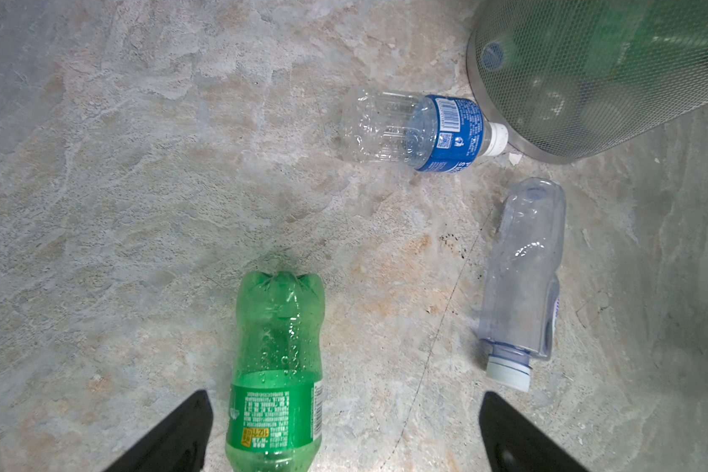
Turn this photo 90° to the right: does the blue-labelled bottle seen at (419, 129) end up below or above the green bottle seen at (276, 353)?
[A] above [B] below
[B] below

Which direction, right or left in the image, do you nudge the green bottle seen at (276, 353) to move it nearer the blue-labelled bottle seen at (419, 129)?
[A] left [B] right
[B] right

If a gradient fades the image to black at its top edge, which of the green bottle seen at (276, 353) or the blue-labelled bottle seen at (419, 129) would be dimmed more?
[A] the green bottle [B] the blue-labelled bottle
[B] the blue-labelled bottle

